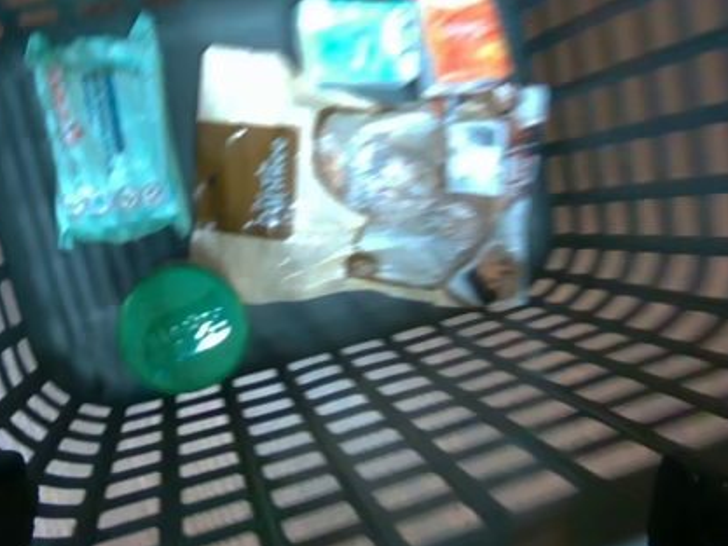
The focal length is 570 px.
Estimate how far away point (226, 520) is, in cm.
22.0
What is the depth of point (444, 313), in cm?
39.3
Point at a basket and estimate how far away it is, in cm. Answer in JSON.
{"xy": [423, 450], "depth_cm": 24.0}
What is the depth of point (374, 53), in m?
0.354
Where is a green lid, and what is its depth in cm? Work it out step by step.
Location: (182, 316)
Edges: (118, 340), (245, 315)
Size in pixels = √((245 - 118)² + (340 - 315)²) = 129 px
True size ≈ 6.5 cm
Distance = focal length × true size / size in pixels = 570 × 6.5 / 129 = 28.7 cm
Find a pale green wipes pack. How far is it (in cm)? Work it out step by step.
Location: (96, 75)
Edges: (88, 36), (126, 239)
Size in pixels = √((126 - 88)² + (239 - 36)²) = 207 px
True size ≈ 11.8 cm
Distance = focal length × true size / size in pixels = 570 × 11.8 / 207 = 32.5 cm
